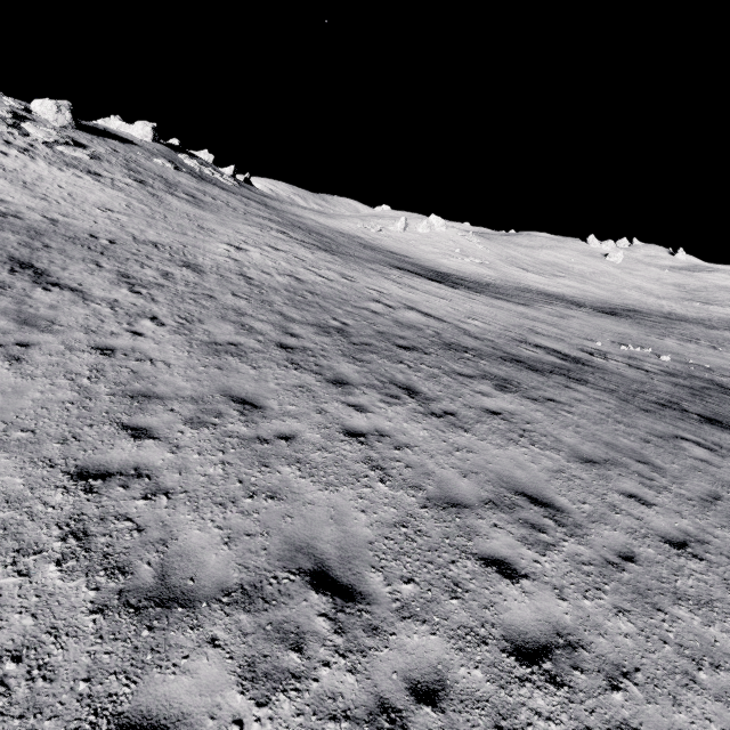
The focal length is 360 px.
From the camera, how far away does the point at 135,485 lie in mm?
4918

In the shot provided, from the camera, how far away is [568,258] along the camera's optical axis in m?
74.1

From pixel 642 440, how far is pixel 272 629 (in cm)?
1032

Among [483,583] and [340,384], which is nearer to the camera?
[483,583]

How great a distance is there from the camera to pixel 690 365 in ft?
66.6

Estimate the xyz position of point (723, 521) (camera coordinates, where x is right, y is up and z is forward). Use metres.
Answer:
(6.98, -3.05, 7.10)

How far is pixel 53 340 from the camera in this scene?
25.7 ft

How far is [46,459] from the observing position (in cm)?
500

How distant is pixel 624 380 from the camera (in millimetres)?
14758

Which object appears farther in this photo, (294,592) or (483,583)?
(483,583)

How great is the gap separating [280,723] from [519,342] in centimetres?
1612

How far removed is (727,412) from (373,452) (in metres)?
15.2

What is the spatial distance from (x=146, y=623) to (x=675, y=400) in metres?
17.2

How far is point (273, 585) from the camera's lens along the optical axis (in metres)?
4.08

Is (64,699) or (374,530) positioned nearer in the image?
(64,699)

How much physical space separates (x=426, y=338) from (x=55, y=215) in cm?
1803

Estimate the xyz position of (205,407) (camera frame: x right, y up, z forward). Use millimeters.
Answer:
(-2990, -804, 6859)

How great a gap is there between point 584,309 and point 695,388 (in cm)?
2148

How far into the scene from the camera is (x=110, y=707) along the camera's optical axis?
2.91 metres

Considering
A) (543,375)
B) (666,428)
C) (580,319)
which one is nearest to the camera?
(666,428)

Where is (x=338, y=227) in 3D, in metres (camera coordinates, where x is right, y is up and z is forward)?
(-3.86, 19.78, 52.53)

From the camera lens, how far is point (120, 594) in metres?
3.67

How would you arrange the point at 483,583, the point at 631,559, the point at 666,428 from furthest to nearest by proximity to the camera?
the point at 666,428, the point at 631,559, the point at 483,583
